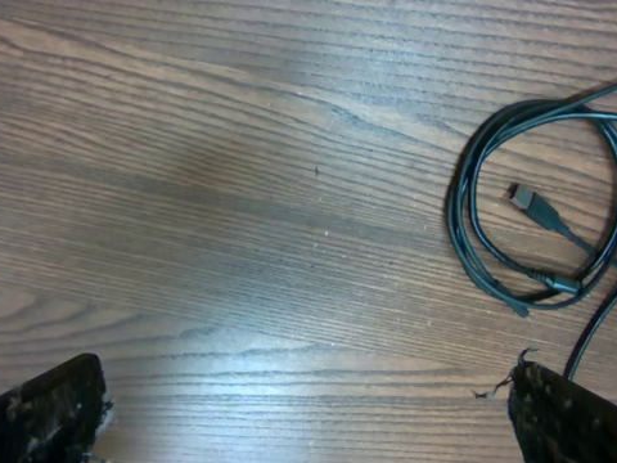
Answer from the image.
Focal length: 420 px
### Point (98, 387) — depth? Report lengths in cm.
9.4

### Camera distance of point (4, 440)? Report lengths in cm.
6.6

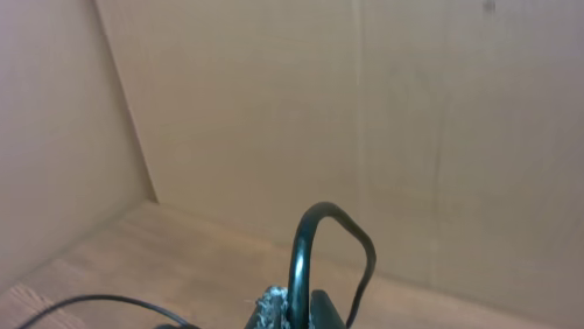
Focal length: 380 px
### Point (485, 210) — depth? Report lengths in cm.
60.0

### Camera distance of point (203, 138)? Report lengths in cm.
92.0

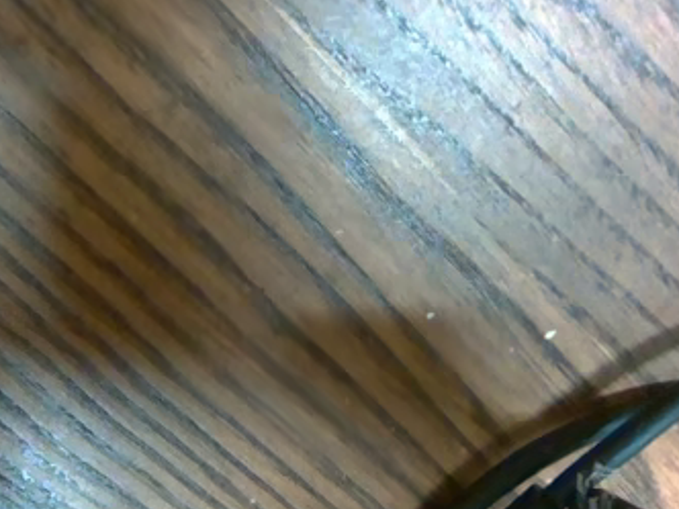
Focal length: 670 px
### Point (483, 229) — depth? Report lengths in cm.
9.8

### Camera distance of point (628, 411)? Report lengths in cm.
11.1

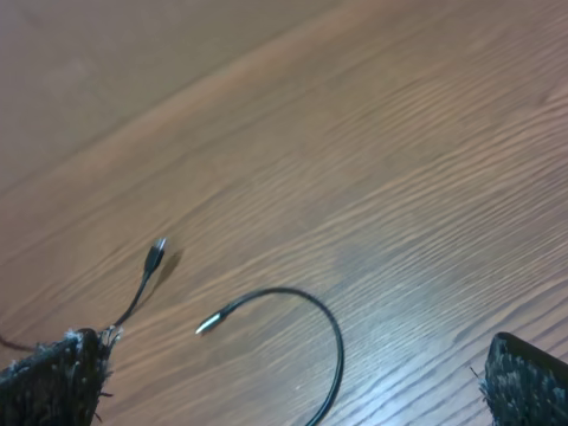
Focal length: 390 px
### Point (454, 346) — depth? Report lengths in cm.
30.6

### Camera distance of point (92, 252)? Report lengths in cm.
51.7

